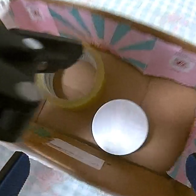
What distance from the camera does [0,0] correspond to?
288 millimetres

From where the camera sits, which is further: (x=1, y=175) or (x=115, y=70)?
(x=115, y=70)

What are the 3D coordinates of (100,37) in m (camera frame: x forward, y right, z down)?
(0.233, 0.003, -0.077)

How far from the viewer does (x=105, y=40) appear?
234 millimetres

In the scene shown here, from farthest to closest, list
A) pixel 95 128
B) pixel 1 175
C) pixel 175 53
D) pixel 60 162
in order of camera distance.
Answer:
pixel 95 128 > pixel 175 53 > pixel 60 162 > pixel 1 175

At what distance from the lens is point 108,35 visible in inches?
8.69

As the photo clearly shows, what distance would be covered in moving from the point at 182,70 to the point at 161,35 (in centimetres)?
5.8

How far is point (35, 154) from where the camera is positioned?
0.496ft

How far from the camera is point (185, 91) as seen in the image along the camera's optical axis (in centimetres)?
23.5

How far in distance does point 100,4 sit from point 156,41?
0.523 feet

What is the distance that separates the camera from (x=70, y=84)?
0.857 ft

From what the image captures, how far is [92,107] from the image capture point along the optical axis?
0.252 m

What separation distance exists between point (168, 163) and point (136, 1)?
260 mm

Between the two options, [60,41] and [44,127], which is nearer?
[60,41]

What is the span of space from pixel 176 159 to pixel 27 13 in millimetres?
289

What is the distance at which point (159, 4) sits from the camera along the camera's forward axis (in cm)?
27.8

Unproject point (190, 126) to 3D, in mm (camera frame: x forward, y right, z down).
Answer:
(224, 122, 38)
